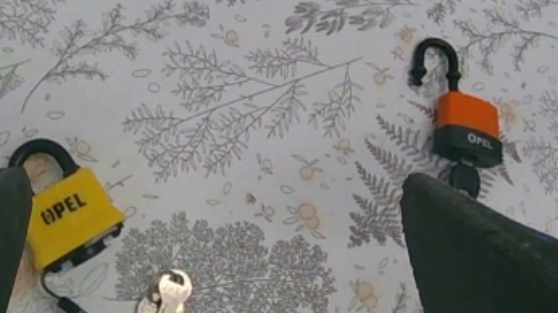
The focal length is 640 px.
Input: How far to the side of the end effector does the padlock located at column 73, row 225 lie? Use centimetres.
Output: left by 7.1 centimetres
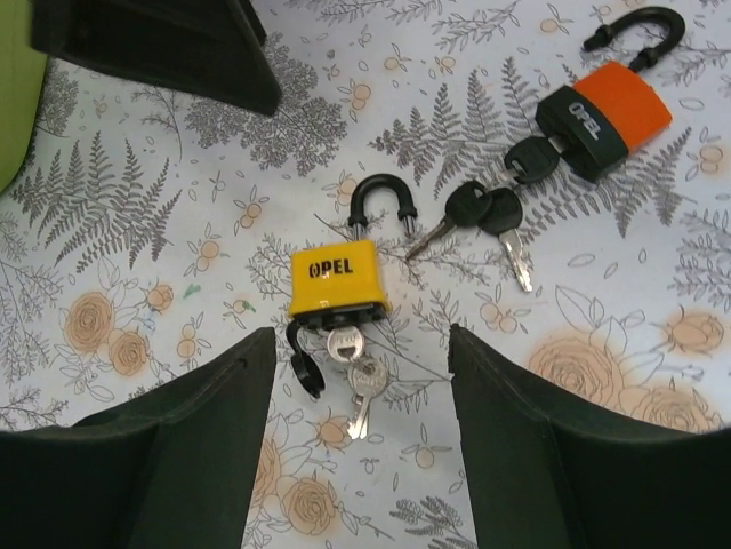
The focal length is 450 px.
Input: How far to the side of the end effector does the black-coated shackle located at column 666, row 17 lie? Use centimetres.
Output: right by 14.8 centimetres
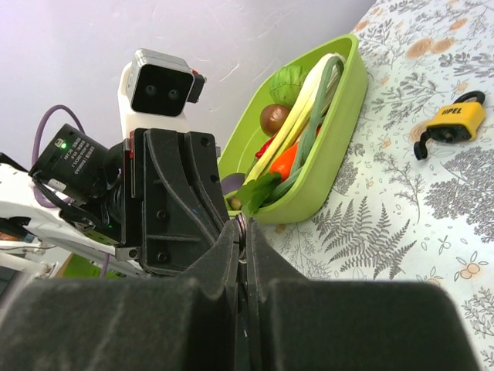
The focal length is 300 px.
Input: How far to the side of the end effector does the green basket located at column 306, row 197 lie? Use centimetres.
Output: right by 8.1 centimetres
